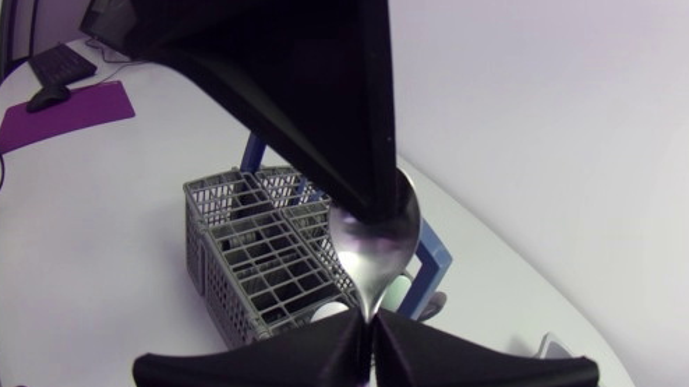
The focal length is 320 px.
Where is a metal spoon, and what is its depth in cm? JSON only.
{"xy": [375, 246], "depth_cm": 9.5}
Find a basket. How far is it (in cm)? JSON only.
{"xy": [267, 274], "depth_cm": 22.6}
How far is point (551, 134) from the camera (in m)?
0.566
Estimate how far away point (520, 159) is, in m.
0.625
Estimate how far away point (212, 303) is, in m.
0.275
